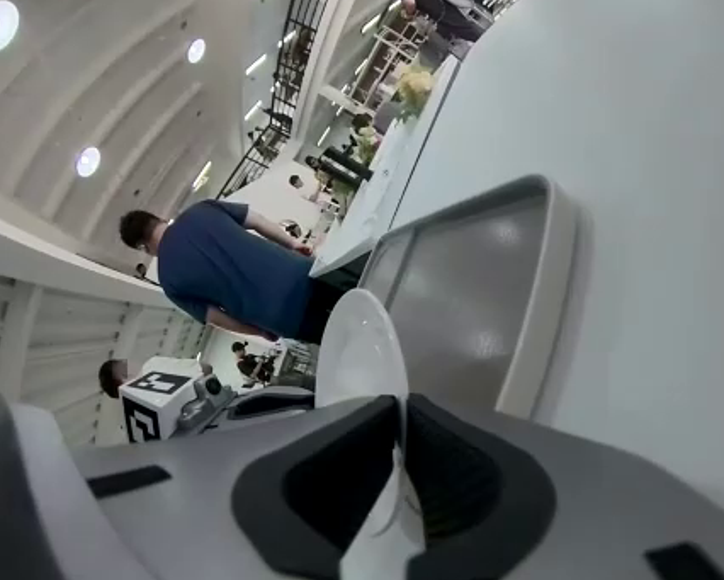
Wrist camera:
1. How far is the tray at x=480, y=283 from me, looking through this camera?
(A) 29.3 centimetres (B) 18.2 centimetres (C) 11.3 centimetres (D) 7.0 centimetres
B
2. Pixel x=529, y=351 or pixel x=461, y=342, farther from camera?
(A) pixel x=529, y=351 (B) pixel x=461, y=342
B
3. In this picture, how far from the camera is pixel x=531, y=369?
(A) 34.3 centimetres (B) 11.0 centimetres (C) 19.4 centimetres (D) 6.2 centimetres
B
4. depth of pixel x=609, y=99
(A) 6.9 centimetres (B) 11.3 centimetres
B
5. From where this photo was taken, how far away is pixel x=357, y=252?
(A) 30.1 centimetres (B) 15.5 centimetres (C) 58.5 centimetres (D) 8.0 centimetres
C
6. I want to know how far pixel x=418, y=97 is from the camera.
(A) 35.3 centimetres (B) 64.5 centimetres
B
